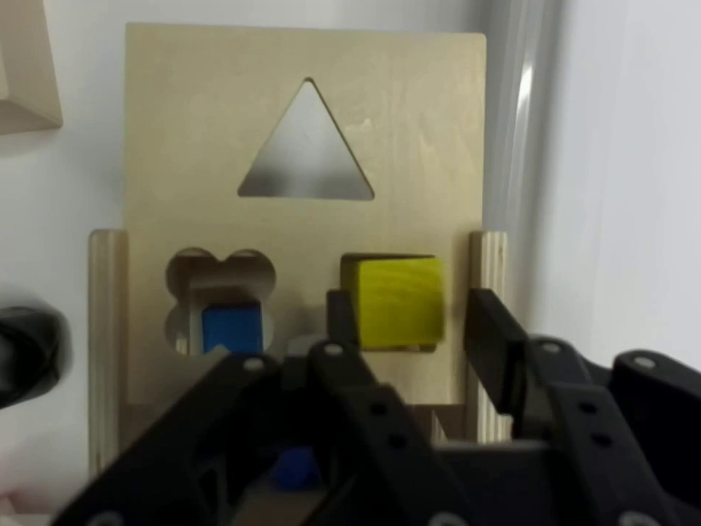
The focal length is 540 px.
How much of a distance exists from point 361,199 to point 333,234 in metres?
0.019

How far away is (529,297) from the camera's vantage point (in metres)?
0.214

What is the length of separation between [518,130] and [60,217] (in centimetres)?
24.9

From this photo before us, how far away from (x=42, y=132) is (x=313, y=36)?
0.196m

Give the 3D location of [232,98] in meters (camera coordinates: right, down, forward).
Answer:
(-0.041, -0.057, 0.184)

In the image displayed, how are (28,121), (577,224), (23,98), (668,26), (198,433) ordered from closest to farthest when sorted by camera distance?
(198,433) → (577,224) → (23,98) → (28,121) → (668,26)

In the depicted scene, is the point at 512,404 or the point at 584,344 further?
the point at 584,344

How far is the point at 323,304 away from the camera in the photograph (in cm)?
19.3

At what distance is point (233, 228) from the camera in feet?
0.609

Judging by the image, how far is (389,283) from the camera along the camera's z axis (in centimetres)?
18.8

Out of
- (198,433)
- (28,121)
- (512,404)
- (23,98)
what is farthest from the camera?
(28,121)

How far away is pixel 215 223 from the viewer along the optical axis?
0.184m

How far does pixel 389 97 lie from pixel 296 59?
0.118ft

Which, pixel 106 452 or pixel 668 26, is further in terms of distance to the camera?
pixel 668 26

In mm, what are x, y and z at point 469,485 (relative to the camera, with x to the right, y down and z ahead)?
(19, 36, 89)

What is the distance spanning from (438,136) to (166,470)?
0.152 m

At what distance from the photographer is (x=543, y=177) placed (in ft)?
0.704

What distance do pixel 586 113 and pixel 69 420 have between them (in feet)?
1.017

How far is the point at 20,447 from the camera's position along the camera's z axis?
301mm

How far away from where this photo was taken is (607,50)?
0.214 meters

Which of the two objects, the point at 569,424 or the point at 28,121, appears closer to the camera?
the point at 569,424

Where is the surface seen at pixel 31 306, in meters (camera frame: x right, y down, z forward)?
(-0.186, 0.025, 0.299)

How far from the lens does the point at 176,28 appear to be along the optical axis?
18.0 cm
